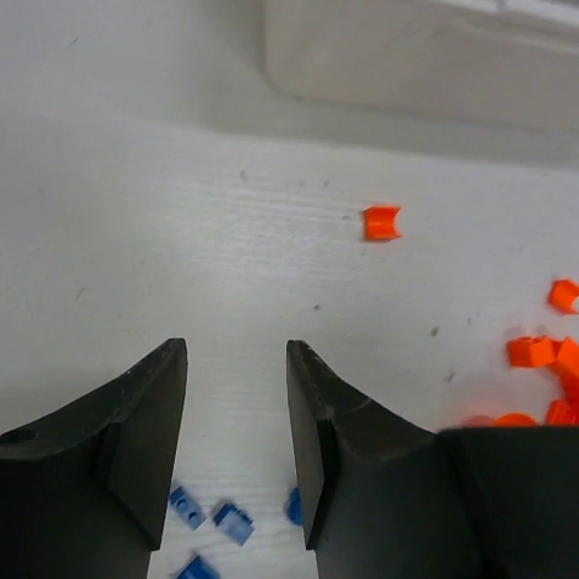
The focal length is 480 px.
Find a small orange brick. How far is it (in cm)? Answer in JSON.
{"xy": [529, 352], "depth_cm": 25.9}
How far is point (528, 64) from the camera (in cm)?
20.0
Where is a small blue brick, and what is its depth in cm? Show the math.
Position in the image: (232, 521)
Opposite edges: (220, 511), (250, 536)
Span in the image = sqrt((250 - 220)**2 + (536 - 511)**2) = 39 px
Actual span ~ 1.8 cm
Distance from the camera = focal length * actual span / span in the image = 480 * 1.8 / 39 = 22.2 cm
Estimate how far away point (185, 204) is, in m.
0.218
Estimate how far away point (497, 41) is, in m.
0.180
